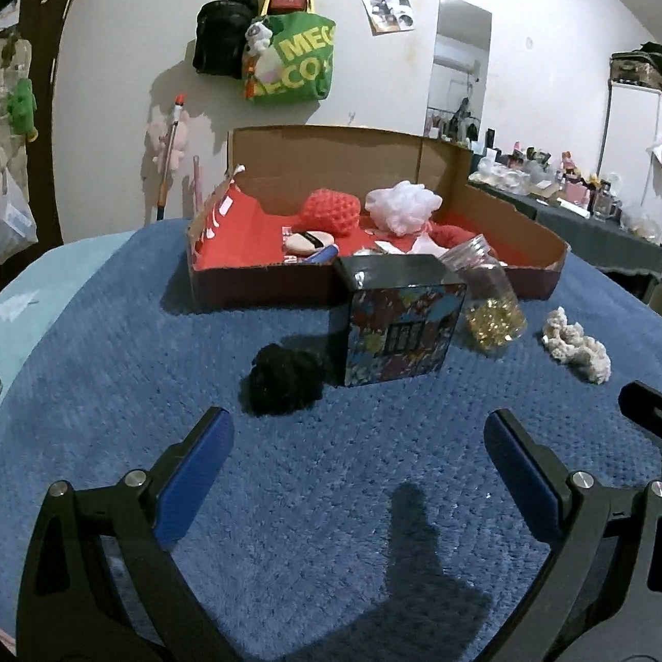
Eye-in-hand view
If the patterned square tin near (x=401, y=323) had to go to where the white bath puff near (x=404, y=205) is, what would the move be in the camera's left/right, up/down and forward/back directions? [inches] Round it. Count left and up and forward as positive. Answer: [-1, 6, 9]
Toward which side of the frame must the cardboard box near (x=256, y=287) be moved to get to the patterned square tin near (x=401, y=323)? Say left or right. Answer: right
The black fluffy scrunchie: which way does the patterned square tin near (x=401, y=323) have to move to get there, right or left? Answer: left
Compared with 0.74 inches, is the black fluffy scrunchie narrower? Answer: No
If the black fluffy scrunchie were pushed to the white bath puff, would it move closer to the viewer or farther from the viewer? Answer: farther
